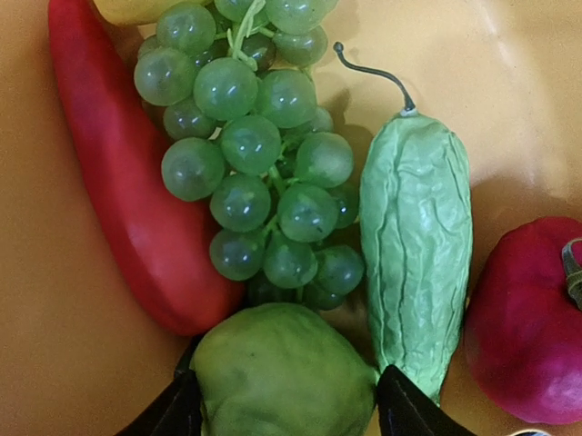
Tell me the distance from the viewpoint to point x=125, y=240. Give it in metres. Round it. The camera is 0.10 metres from point x=125, y=240.
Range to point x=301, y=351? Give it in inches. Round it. Point x=301, y=351 sits about 3 inches away.
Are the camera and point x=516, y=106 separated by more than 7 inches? no
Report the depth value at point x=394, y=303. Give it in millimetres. The camera is 95 millimetres from point x=394, y=303.
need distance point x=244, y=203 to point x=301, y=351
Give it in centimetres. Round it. It comes to 5 centimetres.
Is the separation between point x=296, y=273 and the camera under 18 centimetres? yes
